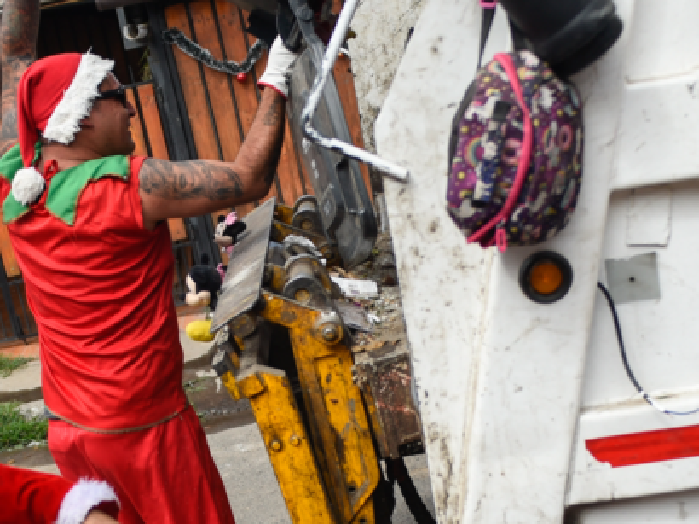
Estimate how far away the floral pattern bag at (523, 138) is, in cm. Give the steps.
Endpoints: (501, 53), (501, 251)
Real span ≈ 30.4 cm
Span in pixels = 251 − 53 = 198 px
Focal length ≈ 950 px
Depth = focal length × real span ÷ span in pixels = 950 × 30.4 ÷ 198 = 145.9 cm
